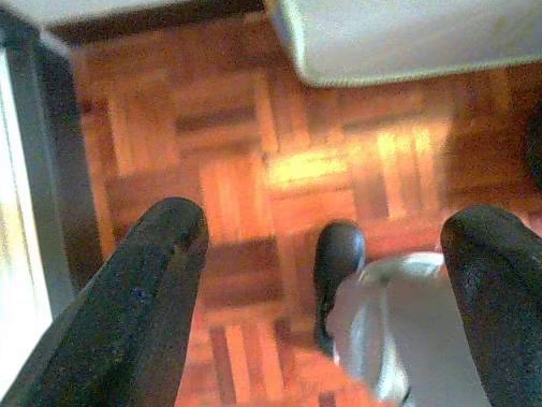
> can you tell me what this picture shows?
a blurry view down past two dark gripper fingers, with a whitish-grey object and a dark rounded item near the bottom and a pale padded-looking thing at the top.
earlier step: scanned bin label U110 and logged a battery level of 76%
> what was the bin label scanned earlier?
it was U110
> I'd like the distance from the camera to the surface at (x=180, y=72). In centimetres, please. Just the number.
66.8
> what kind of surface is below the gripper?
it's a reddish-brown wooden parquet floor.
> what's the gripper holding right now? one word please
nothing
